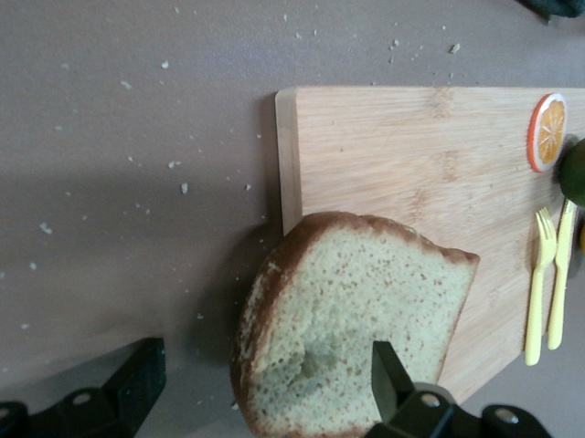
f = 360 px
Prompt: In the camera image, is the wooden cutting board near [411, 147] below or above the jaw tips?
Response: above

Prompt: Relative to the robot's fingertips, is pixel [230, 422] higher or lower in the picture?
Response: lower

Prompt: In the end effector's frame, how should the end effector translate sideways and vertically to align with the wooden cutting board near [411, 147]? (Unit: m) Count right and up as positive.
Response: (0.073, 0.095)

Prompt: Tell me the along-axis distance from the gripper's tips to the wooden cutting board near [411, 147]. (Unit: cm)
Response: 3.3

